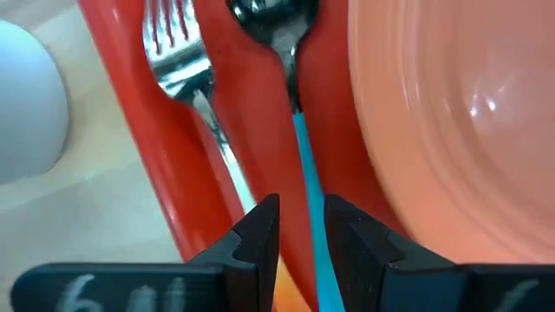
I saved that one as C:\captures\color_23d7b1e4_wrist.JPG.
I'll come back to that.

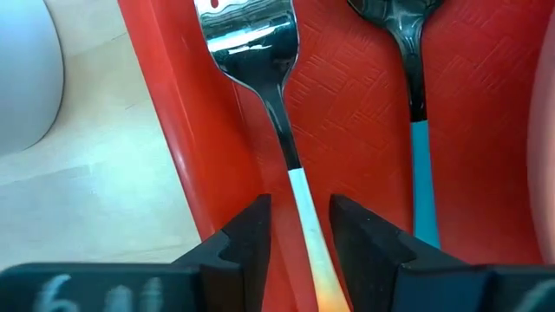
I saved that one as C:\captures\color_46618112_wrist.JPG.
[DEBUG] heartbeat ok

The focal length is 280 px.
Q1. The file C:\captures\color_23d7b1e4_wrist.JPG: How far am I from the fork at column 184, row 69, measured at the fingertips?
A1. About 7.8cm from the fork at column 184, row 69.

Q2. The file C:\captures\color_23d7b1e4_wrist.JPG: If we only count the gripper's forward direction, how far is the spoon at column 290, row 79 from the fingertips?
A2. About 3.6cm.

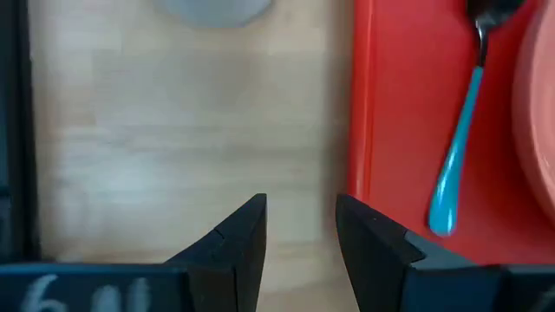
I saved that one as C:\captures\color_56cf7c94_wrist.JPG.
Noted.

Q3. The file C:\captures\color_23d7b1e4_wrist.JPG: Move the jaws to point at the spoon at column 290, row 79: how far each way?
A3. About 0.5cm left and 4.6cm up.

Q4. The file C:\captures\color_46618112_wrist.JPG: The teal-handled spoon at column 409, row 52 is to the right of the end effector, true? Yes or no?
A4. yes

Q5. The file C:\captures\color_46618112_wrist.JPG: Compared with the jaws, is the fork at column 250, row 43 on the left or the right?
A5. Pretty sure it's left.

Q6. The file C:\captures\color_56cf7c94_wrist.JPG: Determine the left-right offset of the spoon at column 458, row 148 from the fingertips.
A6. Close to 11.4cm right.

